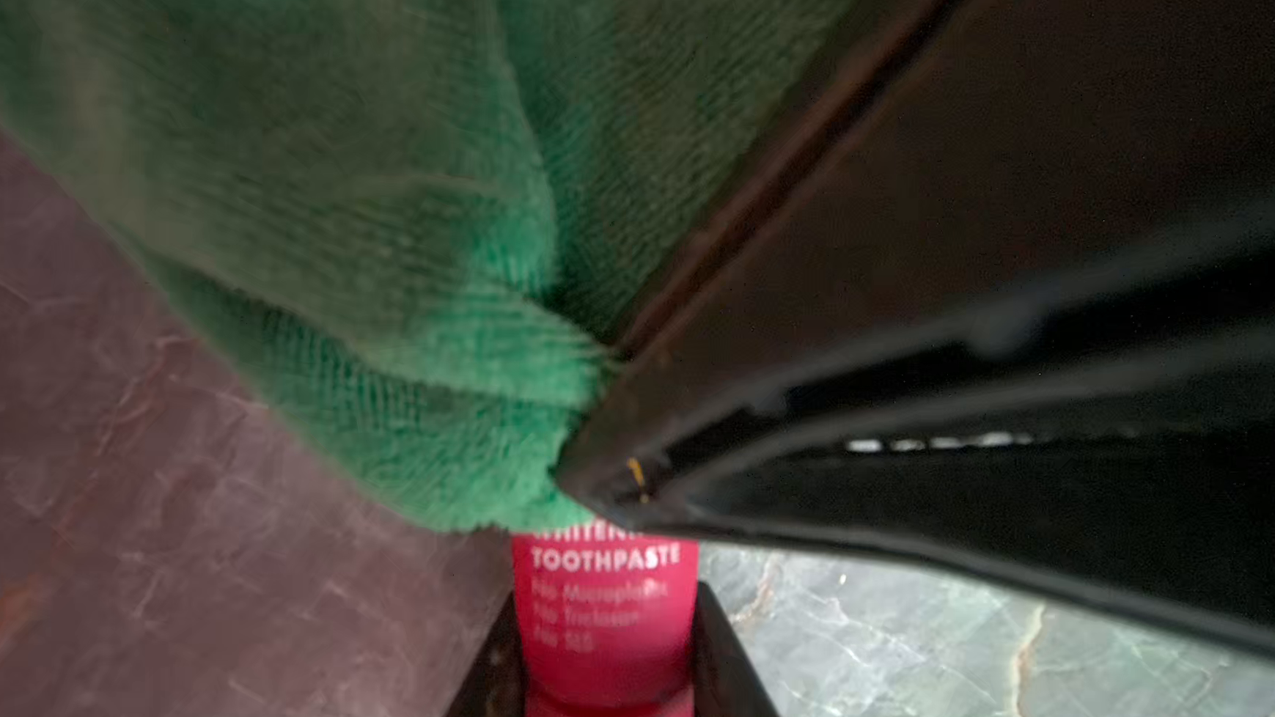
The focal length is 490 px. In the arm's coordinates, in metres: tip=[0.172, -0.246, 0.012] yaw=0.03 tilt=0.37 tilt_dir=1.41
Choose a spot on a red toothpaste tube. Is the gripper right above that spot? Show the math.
Red toothpaste tube: at (600, 579)
Where the gripper would land: (610, 608)
Error right in the picture ≈ -0.003 m
Error up in the picture ≈ 0.019 m
Picture right, in the arm's axes = (cos(yaw), sin(yaw)) = (cos(0.03), sin(0.03)) = (1.000, 0.030)
Picture up, in the arm's axes = (-sin(yaw), cos(yaw)) = (-0.030, 1.000)
Move = error right × picture right + error up × picture up = -0.003 × (1.000, 0.030) + 0.019 × (-0.030, 1.000) = (-0.004, 0.019) m
Target = tip + move = (0.172, -0.246) + (-0.004, 0.019) = (0.168, -0.227) m
Length of the move = √((-0.004)² + 0.019²) = 0.019 m
Lined up (within 0.02 m)? 0.019 < 0.02, so yes
